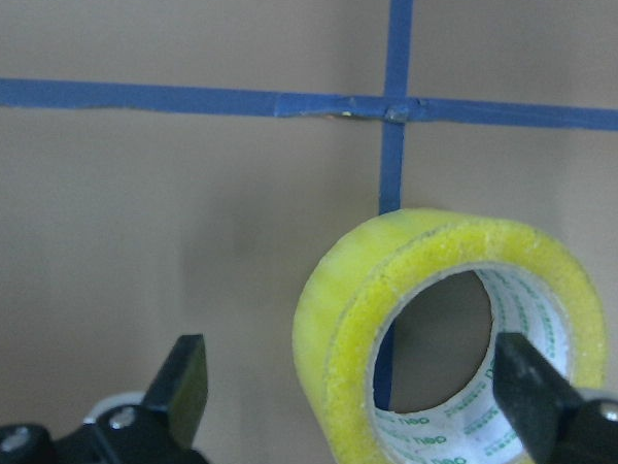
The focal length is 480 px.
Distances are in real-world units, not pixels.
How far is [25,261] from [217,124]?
0.09 meters

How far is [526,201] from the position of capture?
22.6 centimetres

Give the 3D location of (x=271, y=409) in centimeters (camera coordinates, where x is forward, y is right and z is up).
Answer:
(21.0, -1.6, -7.7)

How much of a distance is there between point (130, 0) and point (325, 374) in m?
0.15

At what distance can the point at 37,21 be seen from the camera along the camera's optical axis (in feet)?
0.57

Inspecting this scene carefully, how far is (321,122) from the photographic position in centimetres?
20.1

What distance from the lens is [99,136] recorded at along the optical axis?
0.18 metres

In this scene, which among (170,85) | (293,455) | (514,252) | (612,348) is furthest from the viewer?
(612,348)

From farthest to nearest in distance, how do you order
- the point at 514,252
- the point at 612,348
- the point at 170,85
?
the point at 612,348
the point at 170,85
the point at 514,252

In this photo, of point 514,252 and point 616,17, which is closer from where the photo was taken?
point 514,252

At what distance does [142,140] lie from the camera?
18.7 centimetres

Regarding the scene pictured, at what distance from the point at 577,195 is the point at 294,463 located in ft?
0.60

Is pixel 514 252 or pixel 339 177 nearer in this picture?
pixel 514 252

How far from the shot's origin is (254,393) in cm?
20.8

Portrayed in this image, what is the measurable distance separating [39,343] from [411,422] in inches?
6.20

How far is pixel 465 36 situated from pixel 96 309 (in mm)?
192

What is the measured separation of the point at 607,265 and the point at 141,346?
0.22 metres

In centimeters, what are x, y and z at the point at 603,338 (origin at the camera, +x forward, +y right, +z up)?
(17.9, 11.0, -4.0)

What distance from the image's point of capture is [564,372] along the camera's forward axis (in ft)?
0.59

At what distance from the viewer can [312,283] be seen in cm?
19.7

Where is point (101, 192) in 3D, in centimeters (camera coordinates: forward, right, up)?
(18.6, -8.0, 1.5)

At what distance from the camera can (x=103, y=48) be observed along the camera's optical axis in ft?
0.59

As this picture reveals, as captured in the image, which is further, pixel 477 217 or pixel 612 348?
pixel 612 348
